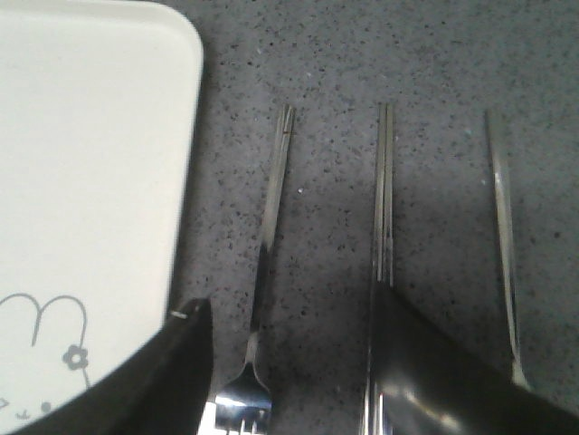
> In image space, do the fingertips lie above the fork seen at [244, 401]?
yes
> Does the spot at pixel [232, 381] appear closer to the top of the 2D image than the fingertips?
no
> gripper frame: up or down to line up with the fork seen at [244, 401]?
down
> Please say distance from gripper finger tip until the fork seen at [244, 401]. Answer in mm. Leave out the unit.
103
